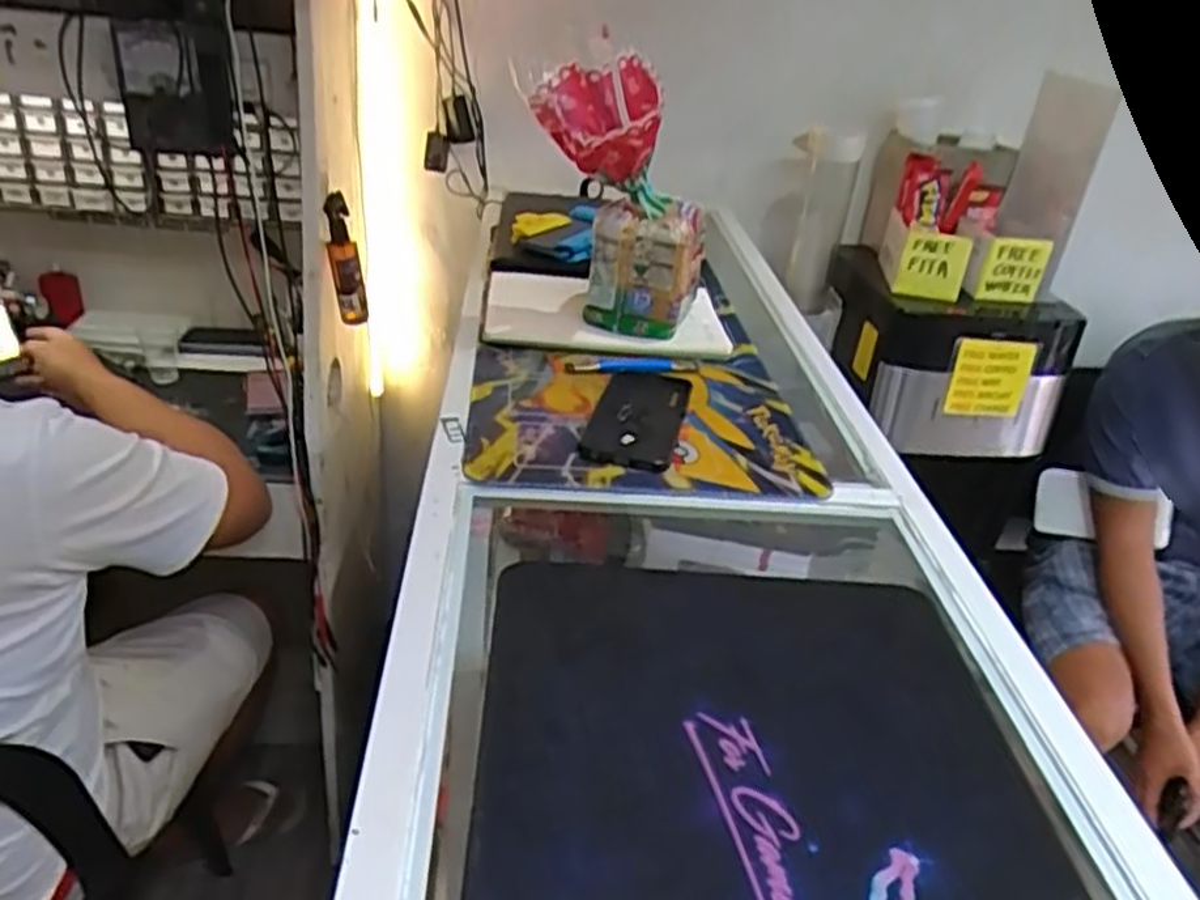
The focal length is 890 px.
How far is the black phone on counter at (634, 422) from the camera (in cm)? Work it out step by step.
Endpoints: (649, 372), (621, 466)
True size ≈ 8.7 cm
Apparent size = √((649 − 621)² + (466 − 372)²) = 98 px
Depth = focal length × true size / apparent size = 890 × 8.7 / 98 = 79.0 cm
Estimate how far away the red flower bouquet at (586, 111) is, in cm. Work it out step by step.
Endpoints: (526, 101), (663, 101)
True size ≈ 13.0 cm
Apparent size = 663 − 526 = 137 px
Depth = focal length × true size / apparent size = 890 × 13.0 / 137 = 84.5 cm
